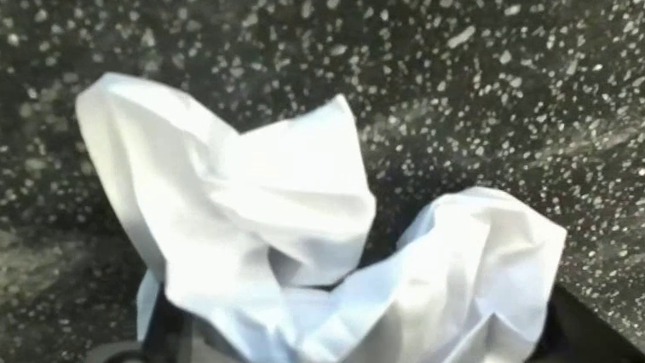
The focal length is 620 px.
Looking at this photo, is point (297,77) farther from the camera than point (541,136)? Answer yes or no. No
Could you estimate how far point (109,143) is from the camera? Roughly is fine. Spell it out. Thirteen centimetres
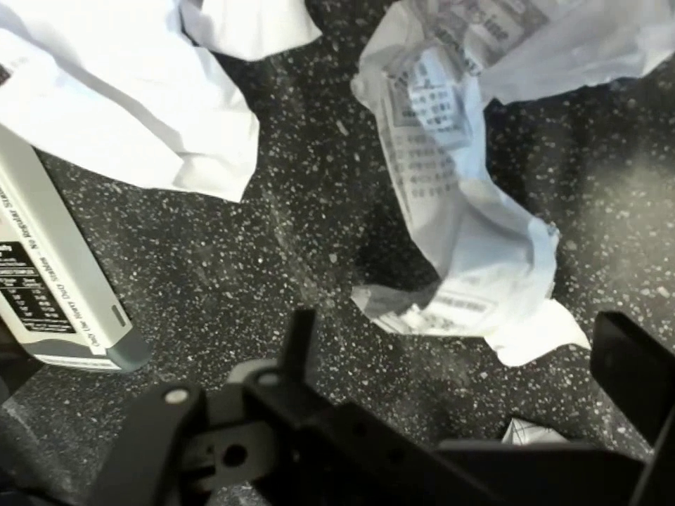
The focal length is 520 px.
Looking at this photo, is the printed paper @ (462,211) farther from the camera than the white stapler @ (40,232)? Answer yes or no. No
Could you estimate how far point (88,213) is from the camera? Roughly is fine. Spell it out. Twenty-eight centimetres
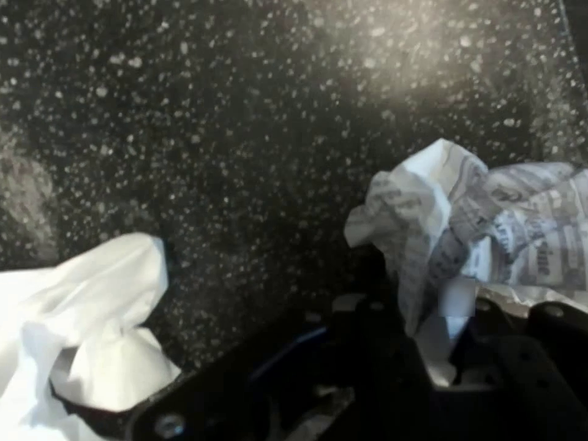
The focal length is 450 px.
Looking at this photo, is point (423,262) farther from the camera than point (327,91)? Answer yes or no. No
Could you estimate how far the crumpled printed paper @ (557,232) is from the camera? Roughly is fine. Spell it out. Thirteen centimetres
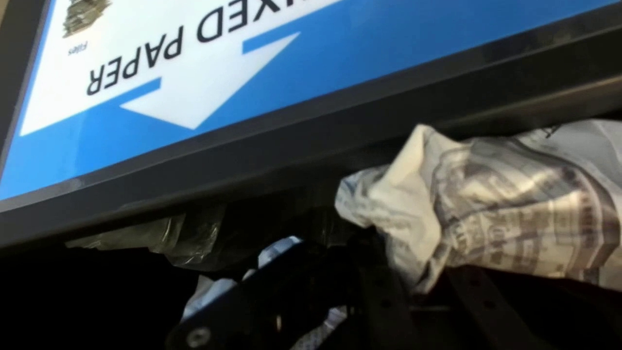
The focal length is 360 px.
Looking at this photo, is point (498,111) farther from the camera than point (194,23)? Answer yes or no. No
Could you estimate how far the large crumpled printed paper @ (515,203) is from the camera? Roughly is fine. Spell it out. Ten centimetres
